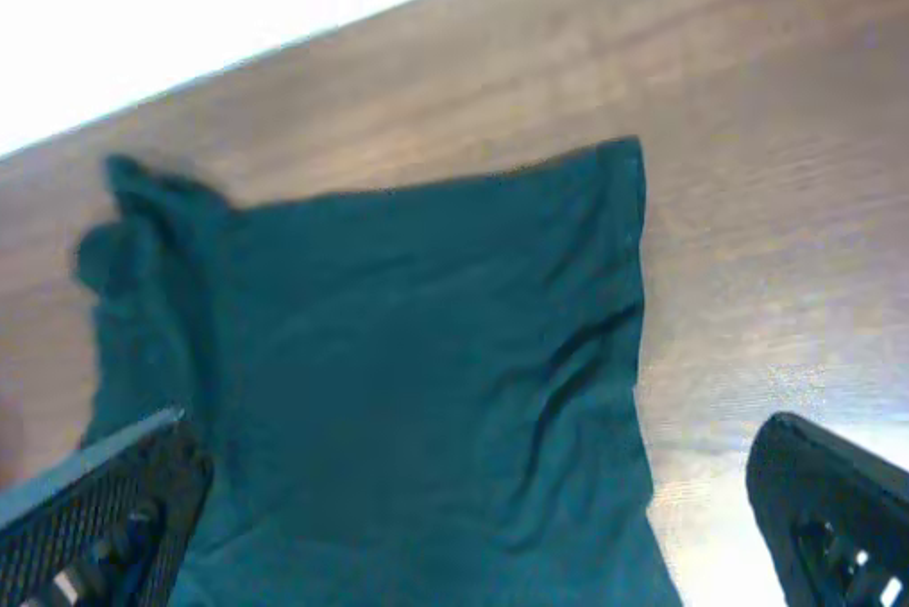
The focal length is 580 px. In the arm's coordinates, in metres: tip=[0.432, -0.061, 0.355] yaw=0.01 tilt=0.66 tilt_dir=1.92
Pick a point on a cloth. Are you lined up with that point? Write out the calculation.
Cloth: at (383, 335)
Going straight down, the gripper lands at: (598, 416)
Gap right in the picture ≈ -0.174 m
Gap up in the picture ≈ 0.065 m
Picture right, in the arm's axes = (cos(yaw), sin(yaw)) = (cos(0.01), sin(0.01)) = (1.000, 0.010)
Picture up, in the arm's axes = (-sin(yaw), cos(yaw)) = (-0.010, 1.000)
Move = gap right * picture right + gap up * picture up = -0.174 * (1.000, 0.010) + 0.065 * (-0.010, 1.000) = (-0.175, 0.063) m
New position = tip + move = (0.432, -0.061) + (-0.175, 0.063) = (0.257, 0.002) m
Length of the move = sqrt((-0.175)^2 + 0.063^2) = 0.186 m
Lined up (within 0.02 m)? 0.186 >= 0.02, so no
